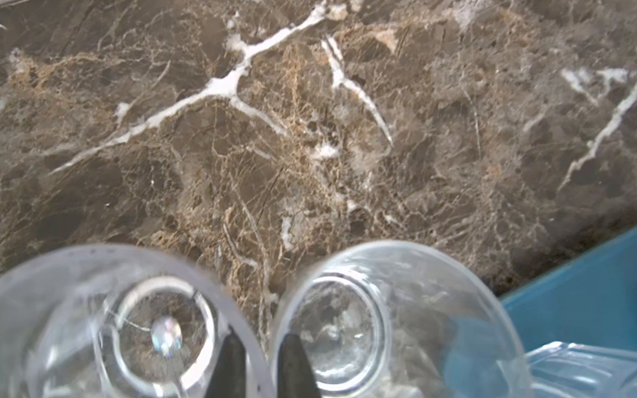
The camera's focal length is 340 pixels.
From this vantage point, how far off is point x=258, y=304 in centimetres?
=> 17.4
Could you estimate how far point x=82, y=167 is from the camera in centimetres?
=> 16.2
Is the camera more than 30 cm away from point x=306, y=163? (yes/no)
=> No
Please tell me the depth of point x=546, y=249 as seen from the camera. (in centimetres)
=> 21.4
Quick one: depth of point x=335, y=82 in centimetres?
=> 20.1
How far from point x=546, y=249 is point x=82, y=167 in centimetres?
=> 25.2
Tell me the distance between the camera and point x=291, y=350. (in centimetres)
=> 9.0
Please tell me the depth of point x=252, y=39 as seen from the camera. (in centimetres)
=> 19.3
